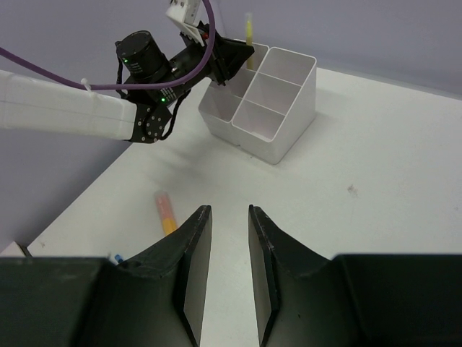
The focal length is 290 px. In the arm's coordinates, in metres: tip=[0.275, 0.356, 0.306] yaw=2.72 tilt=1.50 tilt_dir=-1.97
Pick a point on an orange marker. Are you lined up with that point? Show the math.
Orange marker: pixel (164, 211)
Going straight down, the gripper lands at: (290, 317)
Offset right in the image ≈ -0.208 m
Offset up in the image ≈ 0.185 m
Image right, in the arm's axes = (cos(yaw), sin(yaw)) = (cos(2.72), sin(2.72)) = (-0.912, 0.409)
Image up, in the arm's axes = (-sin(yaw), cos(yaw)) = (-0.409, -0.912)
Move = offset right * image right + offset up * image up = -0.208 * (-0.912, 0.409) + 0.185 * (-0.409, -0.912) = (0.114, -0.254) m
Goal = tip + move = (0.275, 0.356) + (0.114, -0.254) = (0.389, 0.102) m
Length of the move = sqrt(0.114^2 + (-0.254)^2) = 0.278 m
Lined up (within 0.02 m)? 0.278 >= 0.02, so no
